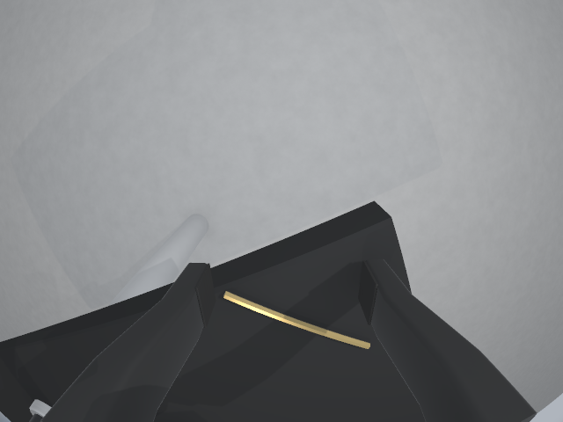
which closer to fingertip, the driver bit or the spot at [54, 381]
[A] the spot at [54, 381]
[B] the driver bit
Answer:
[B] the driver bit
To center the spot at [74, 345] on the gripper's axis, what sideways and vertical motion is required?
[A] 0.162 m to the left and 0.078 m up
[B] 0.162 m to the left and 0.078 m down
[C] 0.162 m to the right and 0.078 m up
[D] 0.162 m to the right and 0.078 m down
Answer:
[B] 0.162 m to the left and 0.078 m down
How far should I advance the hand so its fingertips are level with the spot at [74, 345]?
Answer:
0.007 m.
